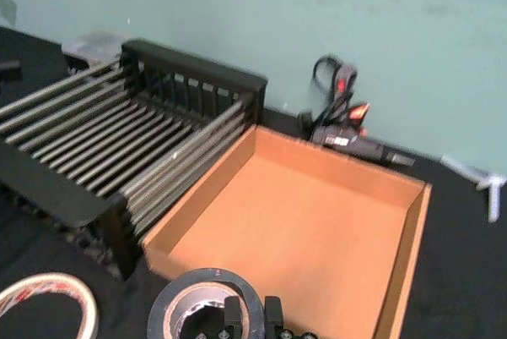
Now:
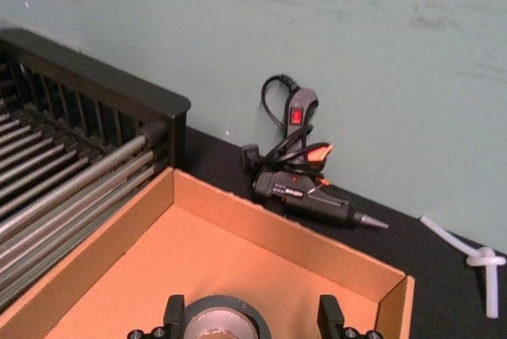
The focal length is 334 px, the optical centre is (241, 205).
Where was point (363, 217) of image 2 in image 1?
[394, 156]
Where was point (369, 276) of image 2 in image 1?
[397, 191]
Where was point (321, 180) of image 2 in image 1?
[362, 130]
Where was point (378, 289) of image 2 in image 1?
[405, 200]
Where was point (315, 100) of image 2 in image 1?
[355, 72]
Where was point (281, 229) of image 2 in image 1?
[333, 163]
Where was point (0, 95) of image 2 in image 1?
[126, 86]
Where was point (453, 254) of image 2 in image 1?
[466, 183]
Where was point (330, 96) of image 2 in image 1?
[366, 70]
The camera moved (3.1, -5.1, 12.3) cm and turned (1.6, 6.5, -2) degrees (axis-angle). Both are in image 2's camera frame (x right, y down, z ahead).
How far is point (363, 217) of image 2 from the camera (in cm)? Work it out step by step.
In image 1: (394, 156)
Lens distortion: small
With the camera's turn undone = (394, 156) rotated by (-1.6, -6.5, 2) degrees = (351, 172)
Parallax in y = 172 − 217 = -45 px
Pixels from centre = 172 − 205 = -33 px
Depth = (focal length × move down − pixels from centre × move ahead) ÷ parallax = (334 × (-5.1) − (-33) × 12.3) ÷ (-45) = (-1703.4 − (-405.9)) ÷ (-45) = -1297.5 ÷ (-45) = 28.8 cm
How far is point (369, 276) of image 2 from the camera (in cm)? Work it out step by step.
In image 1: (397, 191)
Lens distortion: small
With the camera's turn undone = (397, 191) rotated by (-1.6, -6.5, 2) degrees = (353, 205)
Parallax in y = 205 − 276 = -71 px
Pixels from centre = 205 − 205 = 0 px
Depth = (focal length × move down − pixels from centre × move ahead) ÷ parallax = (334 × (-5.1) − 0 × 12.3) ÷ (-71) = (-1703.4 − 0) ÷ (-71) = -1703.4 ÷ (-71) = 24.0 cm
